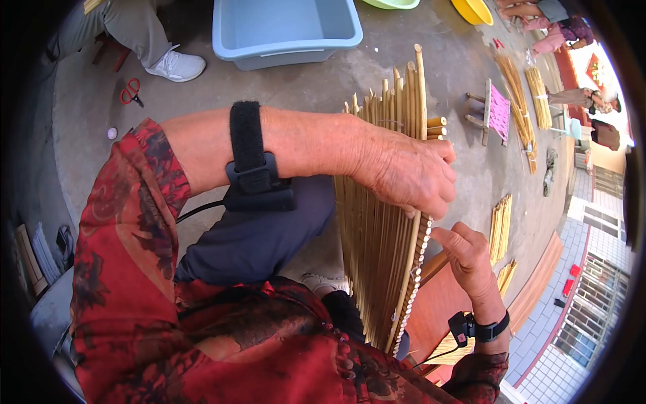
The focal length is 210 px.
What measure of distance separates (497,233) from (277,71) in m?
1.47

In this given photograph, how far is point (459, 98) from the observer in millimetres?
752

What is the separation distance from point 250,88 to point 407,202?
58.7 centimetres

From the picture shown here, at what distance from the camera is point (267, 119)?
0.442ft

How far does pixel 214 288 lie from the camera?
0.873 ft

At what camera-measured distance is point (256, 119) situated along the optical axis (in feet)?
0.43

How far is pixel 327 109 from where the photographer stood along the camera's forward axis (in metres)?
0.64

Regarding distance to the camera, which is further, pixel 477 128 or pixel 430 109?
pixel 477 128

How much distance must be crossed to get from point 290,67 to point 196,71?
1.002 feet

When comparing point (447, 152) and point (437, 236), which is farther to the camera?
point (437, 236)

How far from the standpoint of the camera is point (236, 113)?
126 millimetres

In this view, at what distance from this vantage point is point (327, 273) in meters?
0.77

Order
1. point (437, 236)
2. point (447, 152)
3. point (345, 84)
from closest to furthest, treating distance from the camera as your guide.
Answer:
point (447, 152) → point (437, 236) → point (345, 84)

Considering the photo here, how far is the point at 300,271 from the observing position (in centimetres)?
73.7

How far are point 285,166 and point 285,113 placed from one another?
1.61 inches

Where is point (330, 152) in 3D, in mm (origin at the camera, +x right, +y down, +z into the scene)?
(5, -36, 155)

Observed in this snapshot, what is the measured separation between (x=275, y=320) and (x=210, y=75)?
27.18 inches

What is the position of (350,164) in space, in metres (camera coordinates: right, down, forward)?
(0.022, -0.029, 0.164)

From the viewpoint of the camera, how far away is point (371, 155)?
0.537 ft

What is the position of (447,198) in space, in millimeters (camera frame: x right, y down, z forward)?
(129, -2, 189)

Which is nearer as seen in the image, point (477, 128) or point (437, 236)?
point (437, 236)

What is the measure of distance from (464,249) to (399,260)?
9.2 centimetres

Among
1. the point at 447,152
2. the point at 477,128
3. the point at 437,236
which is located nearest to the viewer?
the point at 447,152
